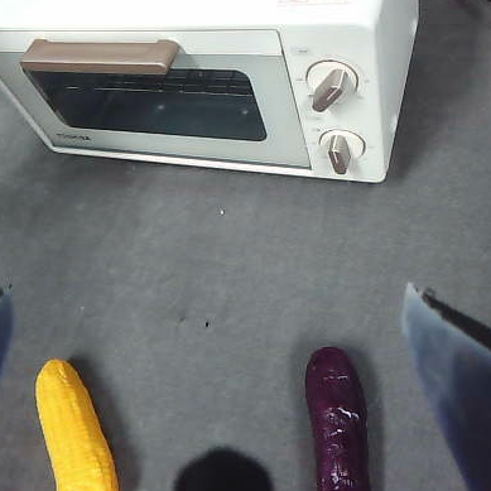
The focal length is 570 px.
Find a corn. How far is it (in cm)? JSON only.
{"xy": [77, 448], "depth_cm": 41.9}
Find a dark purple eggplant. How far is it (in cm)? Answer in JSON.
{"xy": [336, 403], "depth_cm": 39.5}
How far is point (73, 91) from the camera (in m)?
0.561
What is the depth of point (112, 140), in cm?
58.2
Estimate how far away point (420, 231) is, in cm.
48.8
